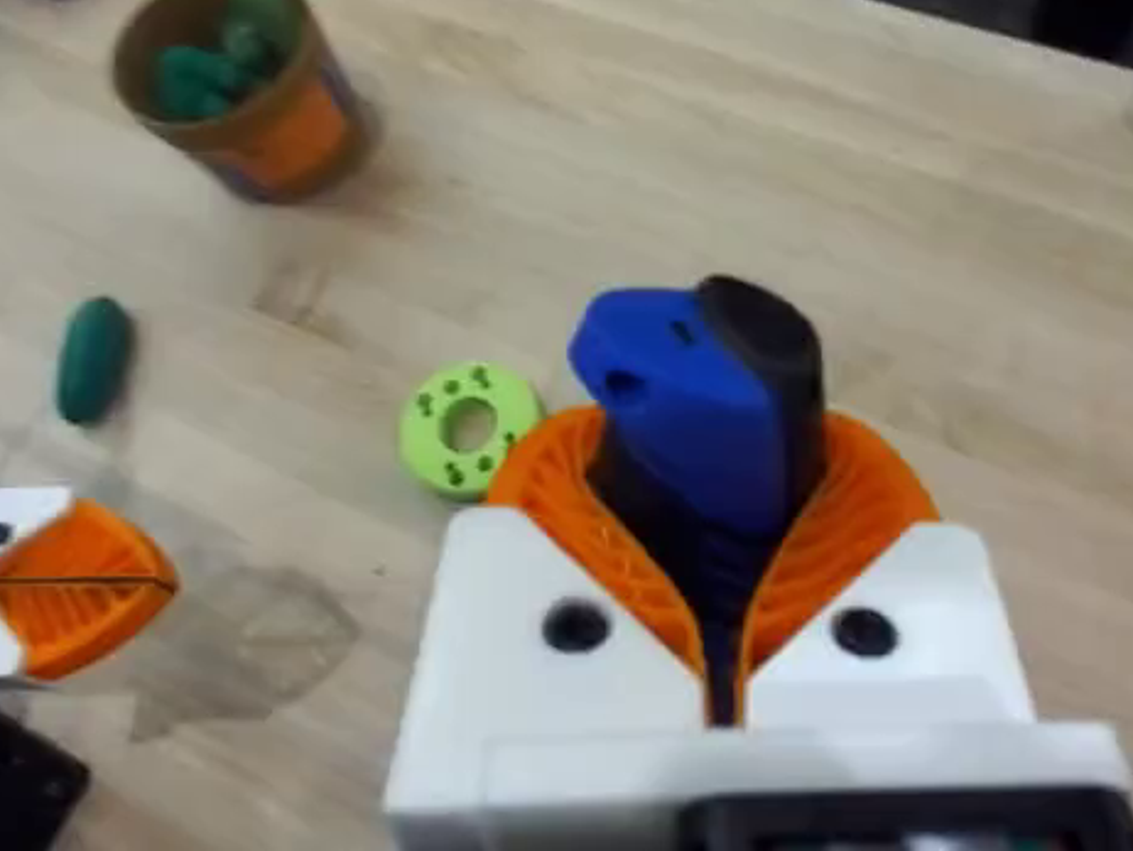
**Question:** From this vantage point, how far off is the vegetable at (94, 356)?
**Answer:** Approx. 59.7 centimeters.

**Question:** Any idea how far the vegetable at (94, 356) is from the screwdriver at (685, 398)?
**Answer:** Approx. 60.7 centimeters.

